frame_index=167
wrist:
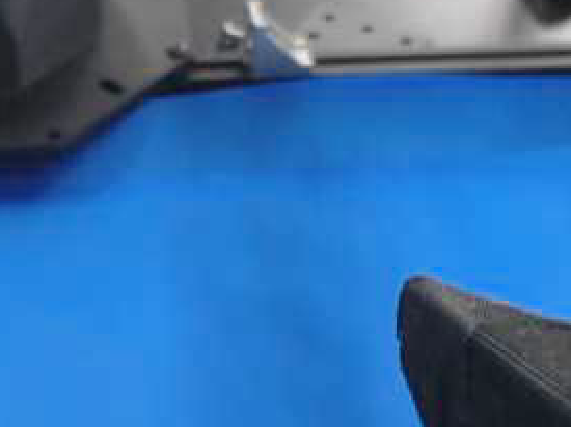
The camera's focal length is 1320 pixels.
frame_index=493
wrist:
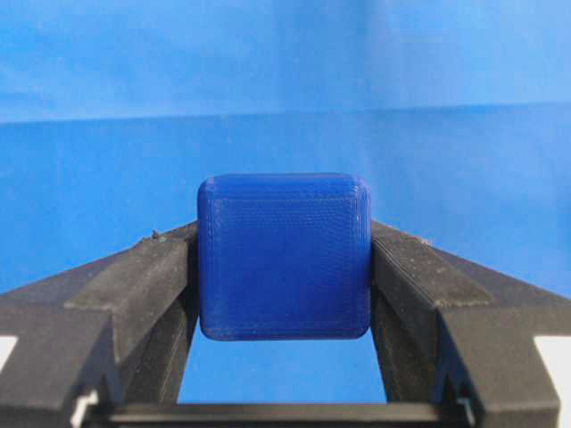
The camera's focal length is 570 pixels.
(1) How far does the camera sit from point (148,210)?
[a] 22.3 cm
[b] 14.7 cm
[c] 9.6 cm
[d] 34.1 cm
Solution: [d] 34.1 cm
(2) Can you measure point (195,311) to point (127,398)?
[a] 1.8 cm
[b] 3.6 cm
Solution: [b] 3.6 cm
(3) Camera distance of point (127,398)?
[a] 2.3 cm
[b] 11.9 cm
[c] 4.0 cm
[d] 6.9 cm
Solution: [b] 11.9 cm
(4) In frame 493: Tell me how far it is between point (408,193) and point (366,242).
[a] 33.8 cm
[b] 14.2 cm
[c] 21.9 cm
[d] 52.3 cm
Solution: [c] 21.9 cm
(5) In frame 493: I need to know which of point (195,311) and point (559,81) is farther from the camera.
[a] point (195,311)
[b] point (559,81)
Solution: [b] point (559,81)
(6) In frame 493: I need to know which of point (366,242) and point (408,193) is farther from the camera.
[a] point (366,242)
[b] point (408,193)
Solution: [b] point (408,193)
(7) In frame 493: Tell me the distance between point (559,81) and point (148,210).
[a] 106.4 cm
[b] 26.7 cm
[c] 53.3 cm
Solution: [b] 26.7 cm
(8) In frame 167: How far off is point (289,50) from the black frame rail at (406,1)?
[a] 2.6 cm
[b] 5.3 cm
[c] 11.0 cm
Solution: [c] 11.0 cm
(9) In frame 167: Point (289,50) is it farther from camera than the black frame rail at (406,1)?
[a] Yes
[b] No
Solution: [b] No
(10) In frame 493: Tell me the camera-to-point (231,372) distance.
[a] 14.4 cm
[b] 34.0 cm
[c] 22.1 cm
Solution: [b] 34.0 cm
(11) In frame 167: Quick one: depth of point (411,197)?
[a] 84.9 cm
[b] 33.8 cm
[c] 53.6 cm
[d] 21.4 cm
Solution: [c] 53.6 cm
